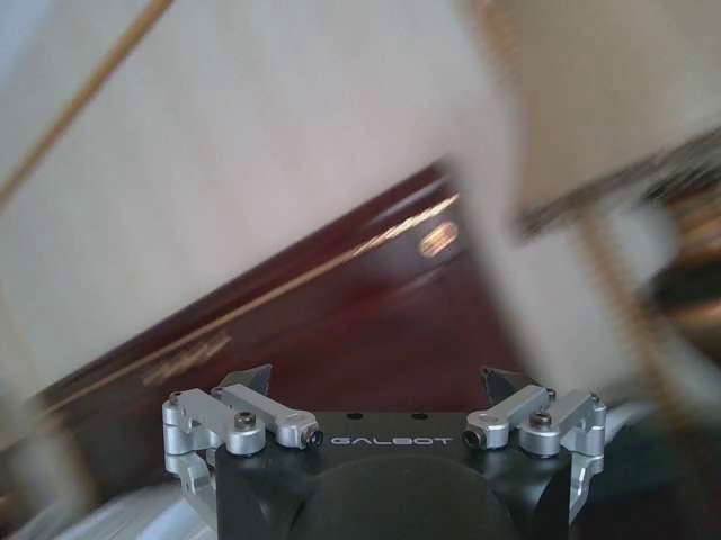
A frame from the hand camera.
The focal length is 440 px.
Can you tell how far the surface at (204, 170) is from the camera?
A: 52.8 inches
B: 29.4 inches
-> A
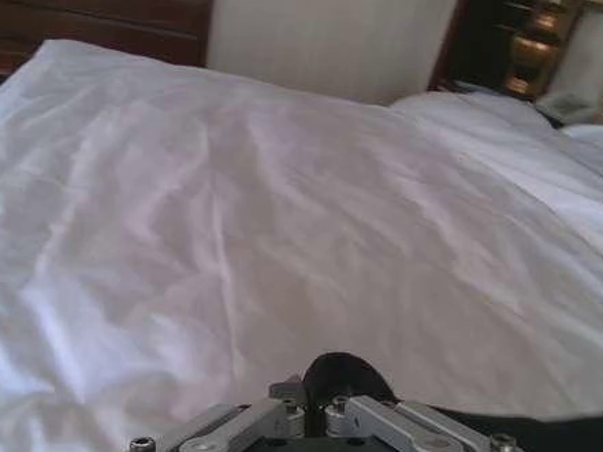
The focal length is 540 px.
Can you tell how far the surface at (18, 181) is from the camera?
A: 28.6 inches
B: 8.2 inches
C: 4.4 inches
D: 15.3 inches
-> A
